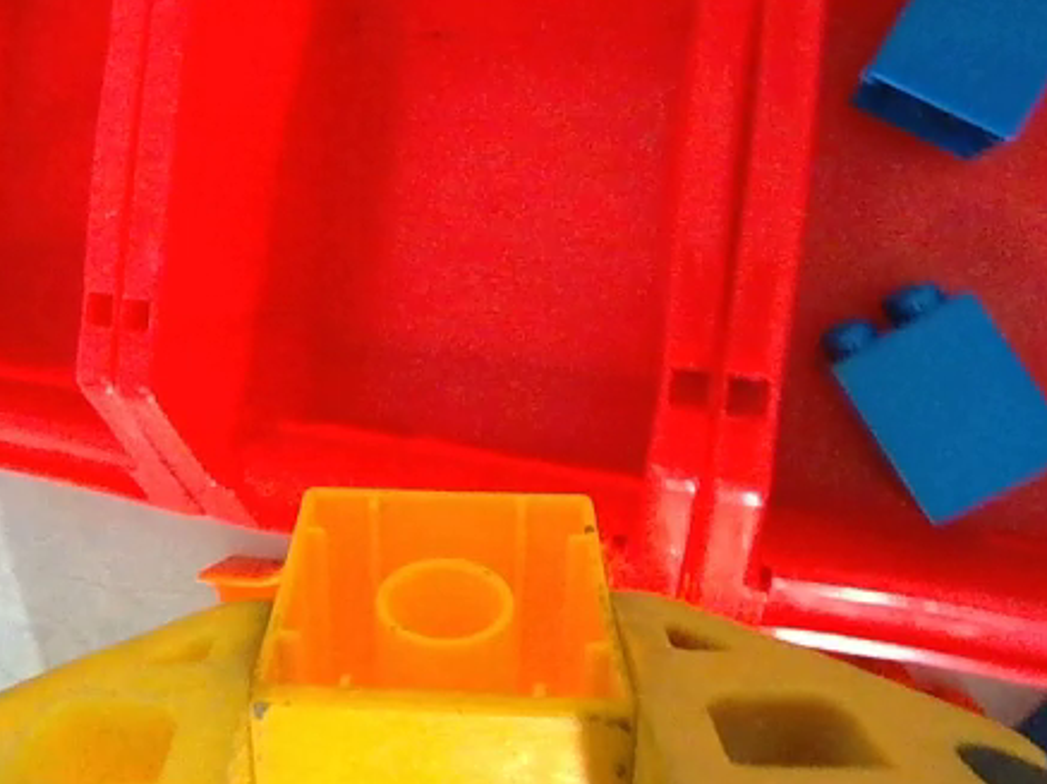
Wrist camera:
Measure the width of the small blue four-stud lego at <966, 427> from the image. Around 0.032m across.
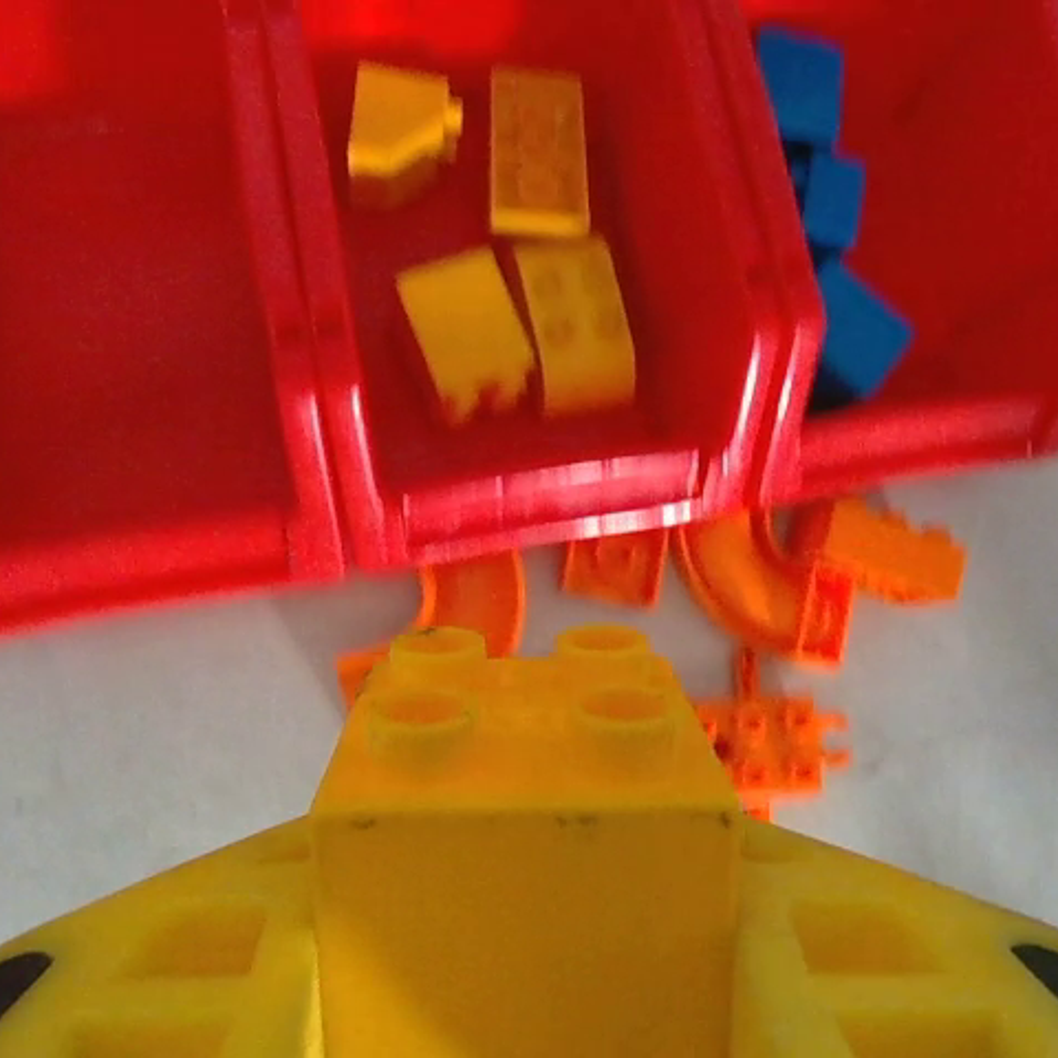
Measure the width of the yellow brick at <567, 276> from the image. Around 0.031m across.
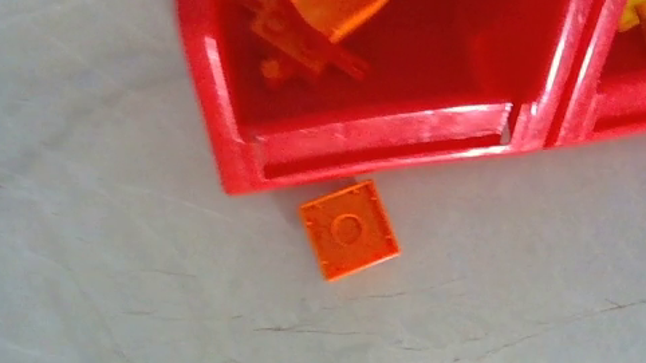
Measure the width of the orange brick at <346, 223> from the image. Around 0.031m across.
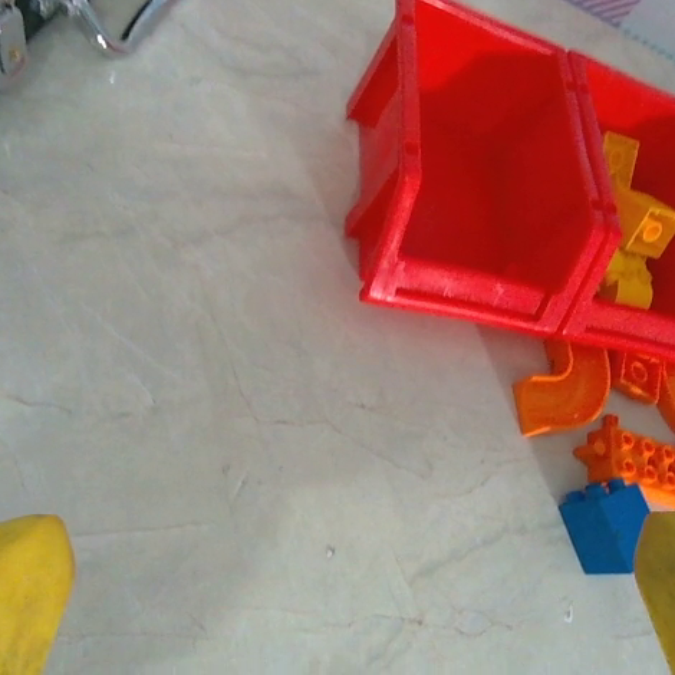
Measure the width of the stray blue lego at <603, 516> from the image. Around 0.042m across.
